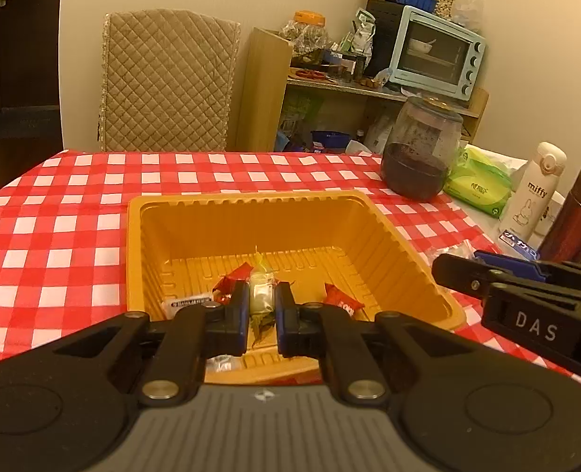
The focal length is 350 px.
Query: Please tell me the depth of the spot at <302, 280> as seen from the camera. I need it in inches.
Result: 15.2 inches.
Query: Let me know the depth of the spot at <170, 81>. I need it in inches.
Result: 38.4 inches.
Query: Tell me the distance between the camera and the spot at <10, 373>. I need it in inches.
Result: 2.0 inches.
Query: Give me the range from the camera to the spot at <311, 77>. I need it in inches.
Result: 38.8 inches.
